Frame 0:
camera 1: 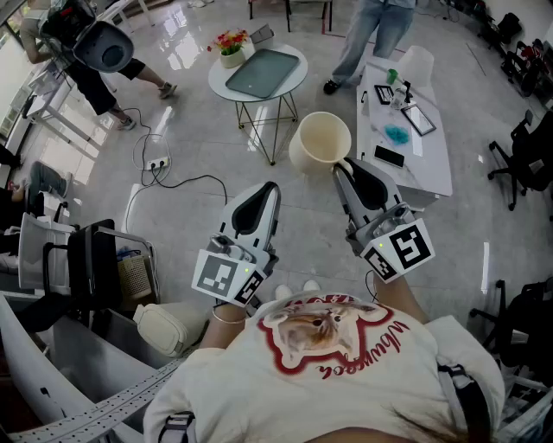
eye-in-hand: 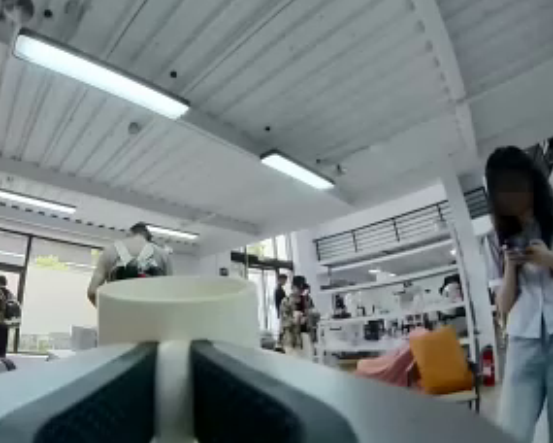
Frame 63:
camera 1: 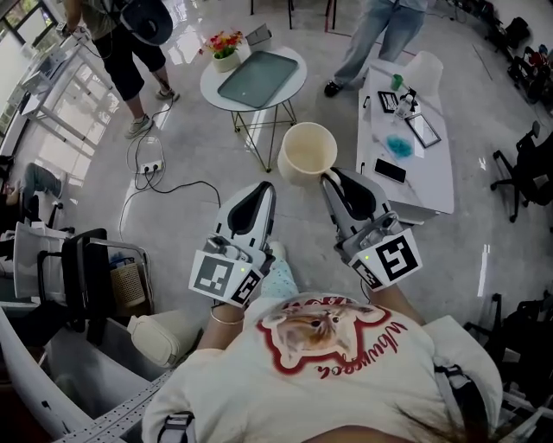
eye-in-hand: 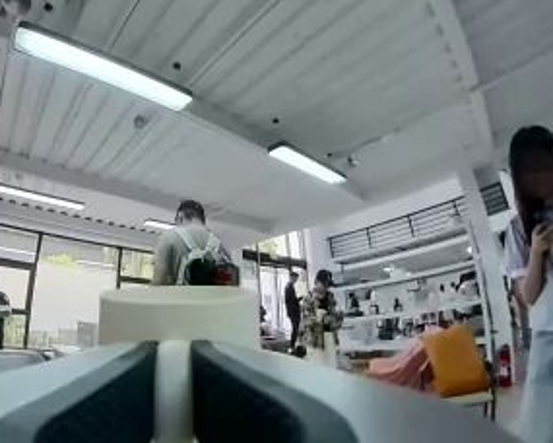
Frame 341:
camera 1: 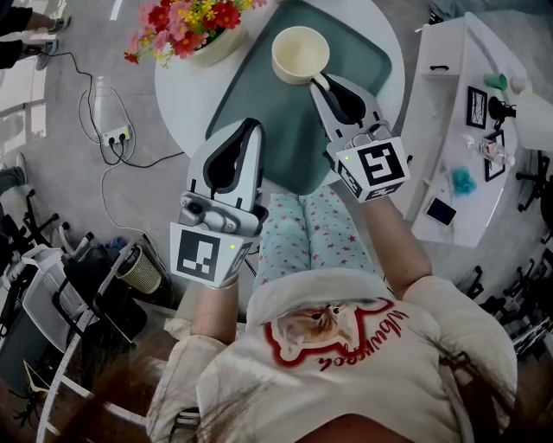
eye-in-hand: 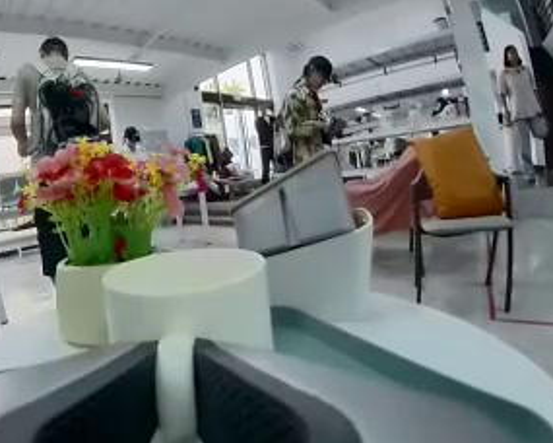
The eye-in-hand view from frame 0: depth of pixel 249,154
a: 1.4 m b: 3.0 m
b
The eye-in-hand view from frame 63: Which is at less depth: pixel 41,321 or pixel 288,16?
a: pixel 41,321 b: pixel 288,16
b
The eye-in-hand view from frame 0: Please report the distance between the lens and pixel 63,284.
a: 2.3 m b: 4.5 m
b
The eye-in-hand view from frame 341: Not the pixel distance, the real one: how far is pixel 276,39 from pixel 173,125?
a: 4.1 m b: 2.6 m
b
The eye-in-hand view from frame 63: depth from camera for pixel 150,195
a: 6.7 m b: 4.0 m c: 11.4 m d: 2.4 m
b
